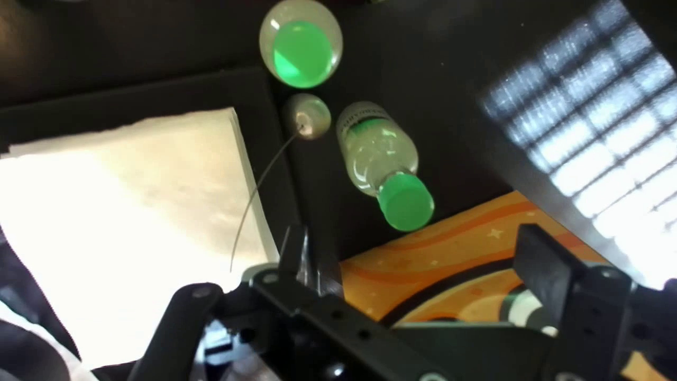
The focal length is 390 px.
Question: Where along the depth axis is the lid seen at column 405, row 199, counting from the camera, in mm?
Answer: Around 196 mm

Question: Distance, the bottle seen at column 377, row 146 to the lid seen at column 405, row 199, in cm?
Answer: Around 6.0 cm

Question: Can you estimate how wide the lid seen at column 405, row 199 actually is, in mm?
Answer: Around 25 mm

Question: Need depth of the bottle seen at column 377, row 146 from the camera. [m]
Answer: Around 0.245 m

